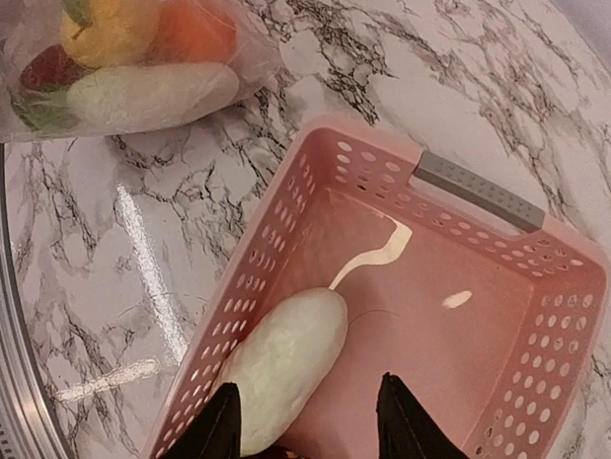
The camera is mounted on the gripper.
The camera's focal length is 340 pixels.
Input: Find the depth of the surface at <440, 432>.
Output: 64 mm
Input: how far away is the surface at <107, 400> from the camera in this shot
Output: 234 mm
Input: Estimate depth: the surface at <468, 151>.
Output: 254 mm
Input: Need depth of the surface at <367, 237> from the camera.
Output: 243 mm
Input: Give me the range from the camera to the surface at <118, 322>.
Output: 247 mm
